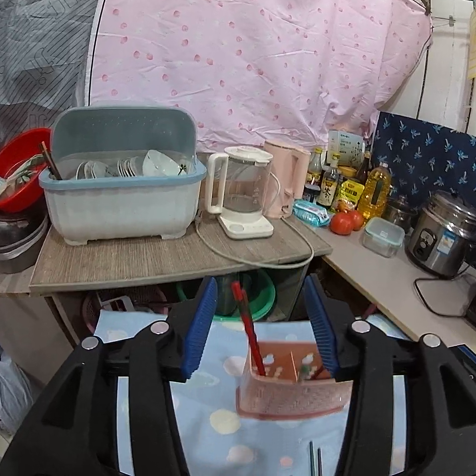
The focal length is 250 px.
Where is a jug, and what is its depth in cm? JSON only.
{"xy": [244, 173], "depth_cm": 65.8}
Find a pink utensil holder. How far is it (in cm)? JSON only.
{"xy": [275, 395], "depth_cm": 25.4}
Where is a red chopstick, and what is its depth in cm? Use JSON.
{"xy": [239, 294], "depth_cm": 26.8}
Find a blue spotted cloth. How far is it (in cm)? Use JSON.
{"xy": [429, 157], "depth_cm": 91.2}
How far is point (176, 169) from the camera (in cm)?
64.4
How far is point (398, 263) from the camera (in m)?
0.74
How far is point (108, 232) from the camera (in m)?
0.50
